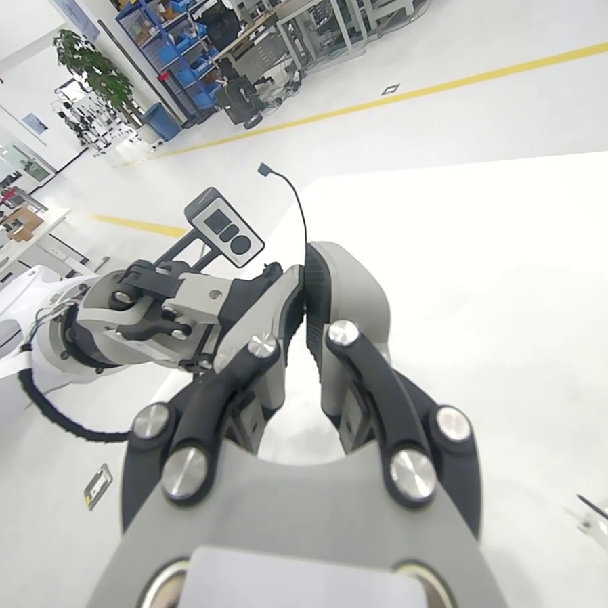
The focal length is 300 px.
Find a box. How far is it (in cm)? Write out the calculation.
Position in the image: (21, 224)
Edge pixels: (9, 237), (34, 211)
Apparent size = √((34 − 9)² + (237 − 211)²) = 36 px
True size ≈ 24.1 cm
Depth = focal length × true size ÷ apparent size = 300 × 24.1 ÷ 36 = 200.8 cm
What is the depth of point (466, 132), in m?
1.655
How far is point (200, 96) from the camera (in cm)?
475.3
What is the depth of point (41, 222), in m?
2.242
